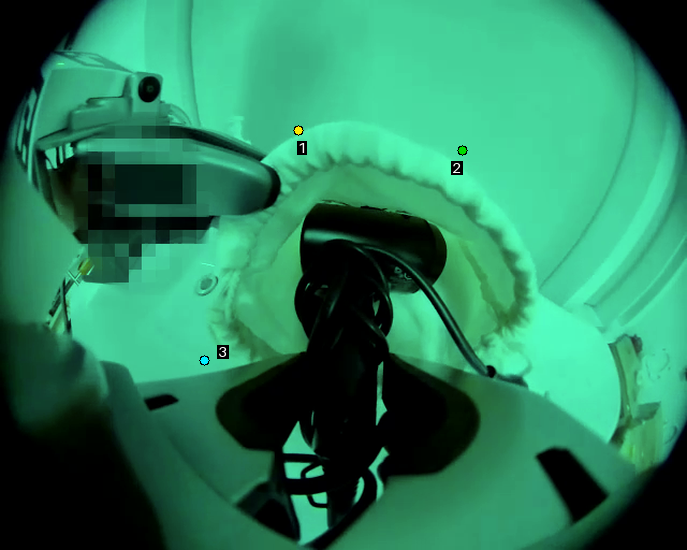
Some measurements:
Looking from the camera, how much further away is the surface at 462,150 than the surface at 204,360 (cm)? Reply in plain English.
About 8.9 cm.
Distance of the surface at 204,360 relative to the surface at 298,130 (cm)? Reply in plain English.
Approximately 56.9 cm.
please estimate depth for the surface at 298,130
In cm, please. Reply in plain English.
Looks like 34.0 cm.
